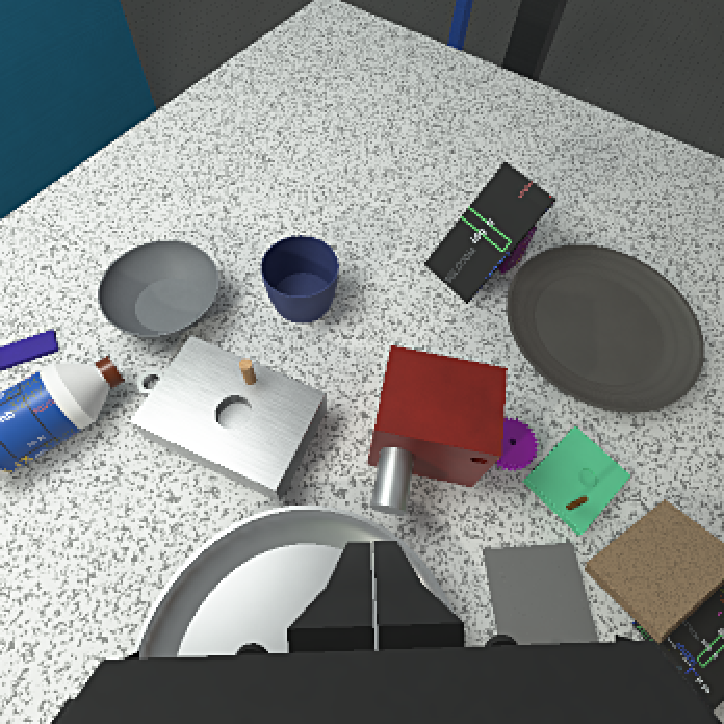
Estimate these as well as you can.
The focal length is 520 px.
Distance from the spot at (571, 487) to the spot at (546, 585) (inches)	3.5
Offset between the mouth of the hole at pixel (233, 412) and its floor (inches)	0.7
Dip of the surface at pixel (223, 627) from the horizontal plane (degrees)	0
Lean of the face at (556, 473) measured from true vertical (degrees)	90
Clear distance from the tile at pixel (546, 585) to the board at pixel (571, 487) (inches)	0.4
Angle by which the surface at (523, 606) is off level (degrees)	0
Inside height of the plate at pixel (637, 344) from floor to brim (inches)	0.5
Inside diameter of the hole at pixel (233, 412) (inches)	1.3
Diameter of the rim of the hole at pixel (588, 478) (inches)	0.7
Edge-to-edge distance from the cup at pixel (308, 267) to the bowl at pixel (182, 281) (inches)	1.8
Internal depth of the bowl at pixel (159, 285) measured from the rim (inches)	1.4
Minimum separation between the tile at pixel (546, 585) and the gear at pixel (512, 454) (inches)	2.7
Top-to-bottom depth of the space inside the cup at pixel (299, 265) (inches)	2.3
